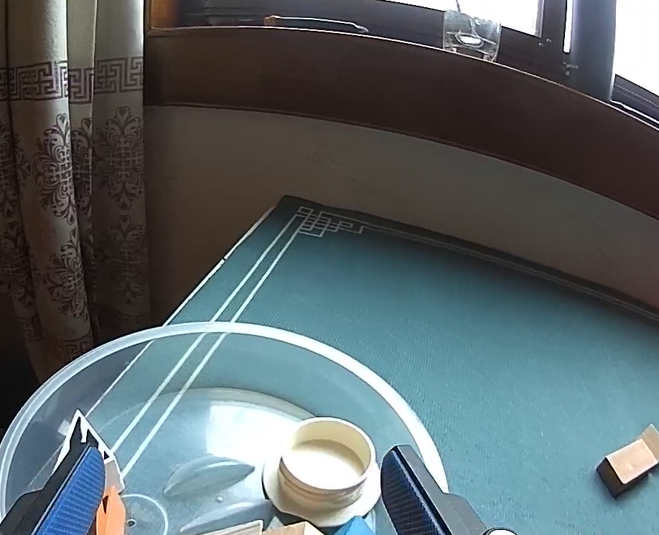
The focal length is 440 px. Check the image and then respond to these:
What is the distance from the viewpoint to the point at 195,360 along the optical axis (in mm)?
281

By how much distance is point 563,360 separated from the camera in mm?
373

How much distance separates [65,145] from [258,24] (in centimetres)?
30.8

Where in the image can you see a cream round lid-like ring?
[325,464]

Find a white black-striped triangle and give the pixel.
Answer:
[113,472]

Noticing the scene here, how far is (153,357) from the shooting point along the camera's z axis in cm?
26.4

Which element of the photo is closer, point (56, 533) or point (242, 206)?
point (56, 533)

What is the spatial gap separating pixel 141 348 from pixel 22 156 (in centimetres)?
41.3

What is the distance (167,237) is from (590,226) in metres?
0.613

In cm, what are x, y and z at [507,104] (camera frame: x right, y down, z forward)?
(22.0, -19.8, 47.7)

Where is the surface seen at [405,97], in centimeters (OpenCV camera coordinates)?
(9.7, -20.4, 50.1)

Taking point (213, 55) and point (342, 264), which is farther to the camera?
point (213, 55)

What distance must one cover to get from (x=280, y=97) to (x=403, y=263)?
25.7 centimetres

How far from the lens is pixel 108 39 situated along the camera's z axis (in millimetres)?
468

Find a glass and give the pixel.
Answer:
(469,31)

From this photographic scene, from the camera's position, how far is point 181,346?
0.272 meters

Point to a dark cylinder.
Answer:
[592,28]

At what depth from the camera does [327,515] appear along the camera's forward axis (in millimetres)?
196

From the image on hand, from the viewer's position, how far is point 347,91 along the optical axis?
0.512 m

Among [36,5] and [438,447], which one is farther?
[36,5]

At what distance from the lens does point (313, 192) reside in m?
0.581
